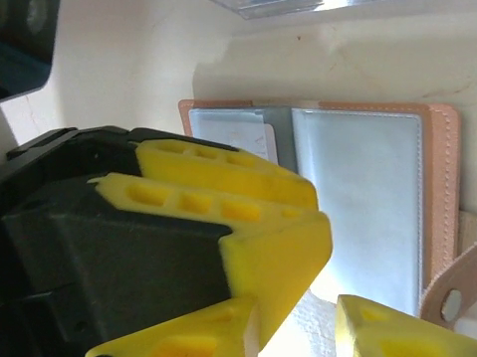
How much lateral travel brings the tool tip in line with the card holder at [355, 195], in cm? right 2.3 centimetres
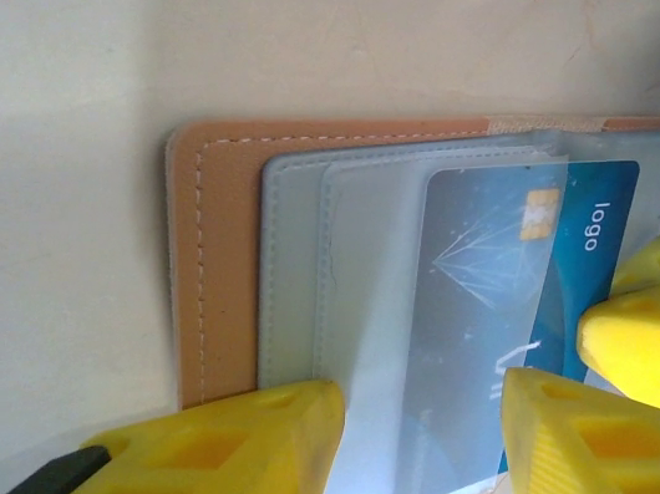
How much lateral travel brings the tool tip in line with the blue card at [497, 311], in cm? right 2.0 centimetres
